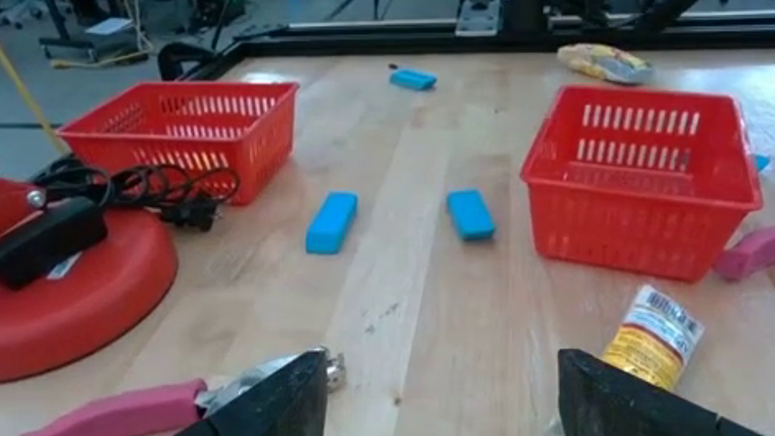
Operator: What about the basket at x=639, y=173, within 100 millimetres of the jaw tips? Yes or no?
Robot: no
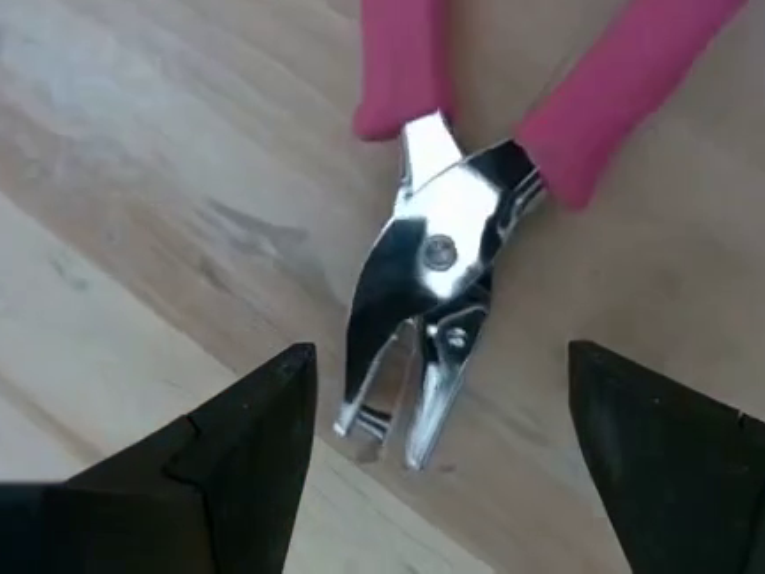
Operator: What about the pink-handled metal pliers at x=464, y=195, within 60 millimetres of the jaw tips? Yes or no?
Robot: yes
